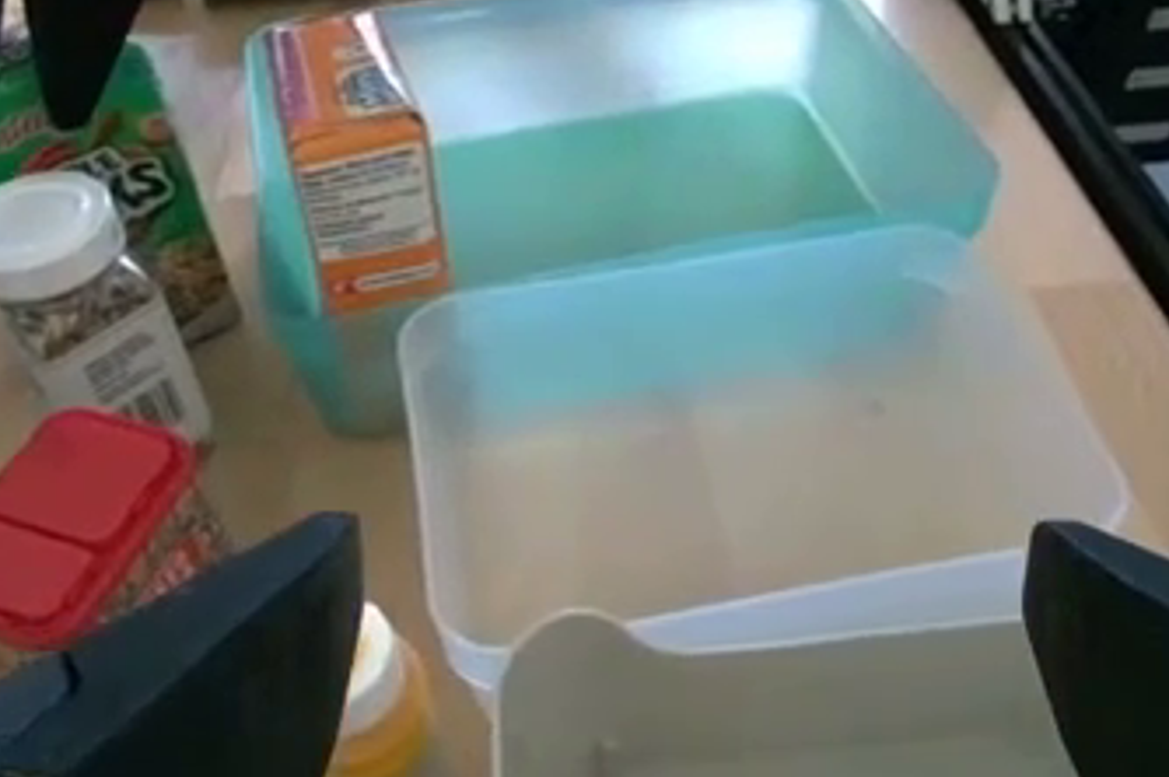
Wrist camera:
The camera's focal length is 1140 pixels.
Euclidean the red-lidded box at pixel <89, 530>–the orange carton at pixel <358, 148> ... 12.7 centimeters
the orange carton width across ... 3.9 centimeters
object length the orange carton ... 9.2 centimeters
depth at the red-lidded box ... 28.4 centimeters
